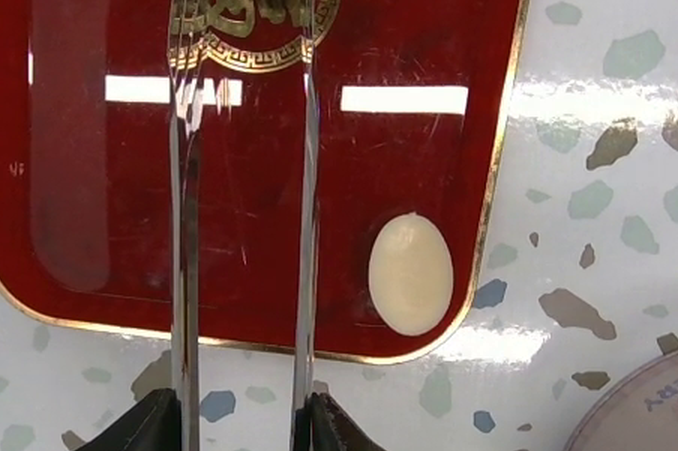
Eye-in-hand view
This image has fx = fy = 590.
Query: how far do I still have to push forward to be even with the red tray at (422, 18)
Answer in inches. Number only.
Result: 4.5
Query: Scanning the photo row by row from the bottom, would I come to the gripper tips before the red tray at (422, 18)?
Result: yes
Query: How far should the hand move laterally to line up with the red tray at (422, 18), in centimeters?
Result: right by 5.7
